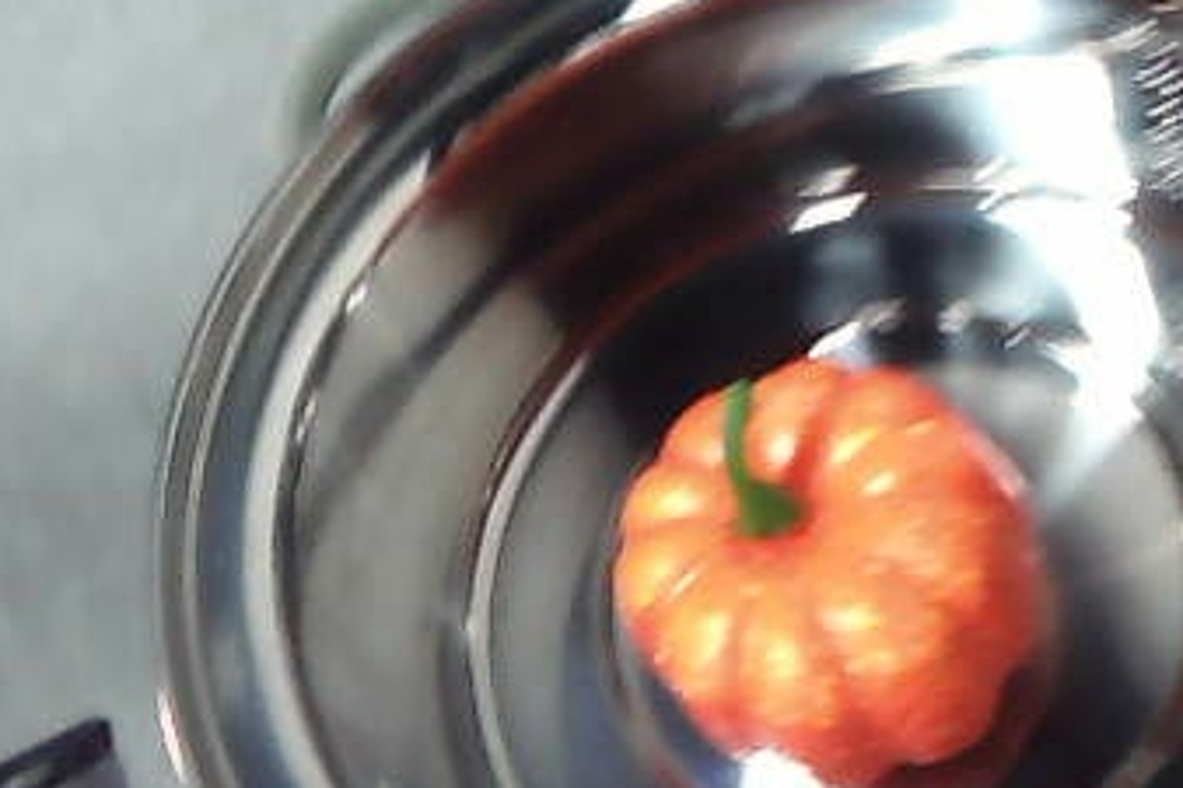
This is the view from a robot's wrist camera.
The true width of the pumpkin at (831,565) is eight centimetres.
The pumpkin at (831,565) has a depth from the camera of twenty-seven centimetres.
